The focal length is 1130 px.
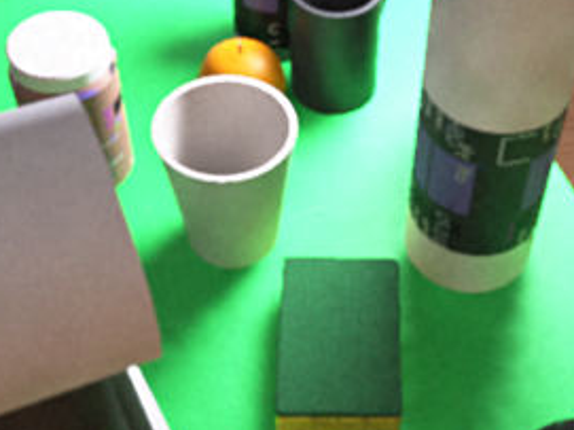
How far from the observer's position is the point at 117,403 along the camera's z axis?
12.00 inches

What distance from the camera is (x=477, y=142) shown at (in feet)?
2.06

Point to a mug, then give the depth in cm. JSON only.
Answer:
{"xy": [335, 41], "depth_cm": 78.4}

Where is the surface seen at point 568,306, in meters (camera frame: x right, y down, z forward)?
(0.186, 0.060, 0.731)

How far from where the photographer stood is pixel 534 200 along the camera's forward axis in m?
0.68

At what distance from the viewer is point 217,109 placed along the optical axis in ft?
2.41

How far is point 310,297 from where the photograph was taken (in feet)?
2.30

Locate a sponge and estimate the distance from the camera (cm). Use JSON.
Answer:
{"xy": [339, 348], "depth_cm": 67.8}

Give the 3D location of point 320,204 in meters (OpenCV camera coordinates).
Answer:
(0.024, -0.007, 0.789)

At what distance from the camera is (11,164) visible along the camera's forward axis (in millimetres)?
248

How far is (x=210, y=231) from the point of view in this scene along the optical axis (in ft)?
2.36

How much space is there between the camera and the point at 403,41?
0.89 metres
